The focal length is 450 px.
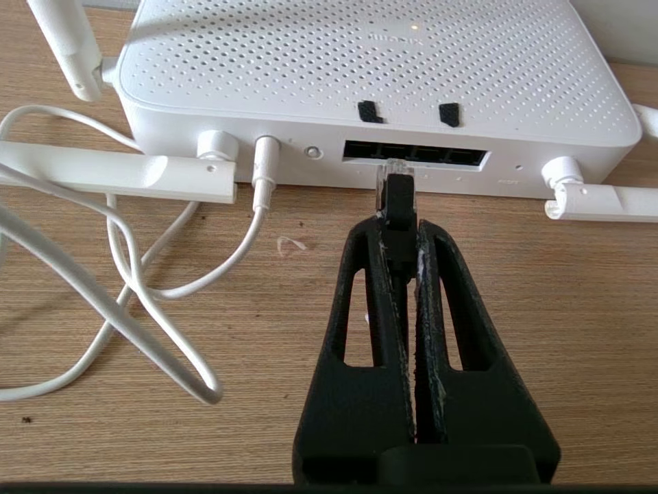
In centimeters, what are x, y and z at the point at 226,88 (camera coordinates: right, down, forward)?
(-3.4, -5.3, 15.2)

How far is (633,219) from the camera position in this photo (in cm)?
15.6

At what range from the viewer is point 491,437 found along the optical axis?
6.8 centimetres

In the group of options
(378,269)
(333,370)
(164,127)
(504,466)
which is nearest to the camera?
(504,466)

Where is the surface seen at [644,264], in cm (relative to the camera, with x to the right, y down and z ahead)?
(12.7, 0.7, 17.0)

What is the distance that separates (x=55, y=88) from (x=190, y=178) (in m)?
0.101

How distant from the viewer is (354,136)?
0.154 meters

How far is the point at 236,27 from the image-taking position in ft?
0.553

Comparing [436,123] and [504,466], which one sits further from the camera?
[436,123]

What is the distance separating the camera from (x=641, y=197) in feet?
0.513

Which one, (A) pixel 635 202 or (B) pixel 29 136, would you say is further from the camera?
(B) pixel 29 136

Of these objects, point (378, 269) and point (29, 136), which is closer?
point (378, 269)

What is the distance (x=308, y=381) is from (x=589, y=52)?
183mm

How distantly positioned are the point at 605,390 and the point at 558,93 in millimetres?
112

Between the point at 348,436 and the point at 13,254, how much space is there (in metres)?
0.136

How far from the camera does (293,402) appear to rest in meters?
0.133

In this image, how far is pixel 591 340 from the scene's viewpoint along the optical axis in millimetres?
151

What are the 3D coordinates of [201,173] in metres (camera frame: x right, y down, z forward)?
(-0.039, -0.023, 0.142)

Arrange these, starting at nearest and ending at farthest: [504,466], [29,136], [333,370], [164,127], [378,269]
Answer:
1. [504,466]
2. [333,370]
3. [378,269]
4. [164,127]
5. [29,136]

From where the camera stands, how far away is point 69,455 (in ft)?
0.397

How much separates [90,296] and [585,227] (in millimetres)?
179

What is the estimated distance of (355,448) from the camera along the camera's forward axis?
0.068m
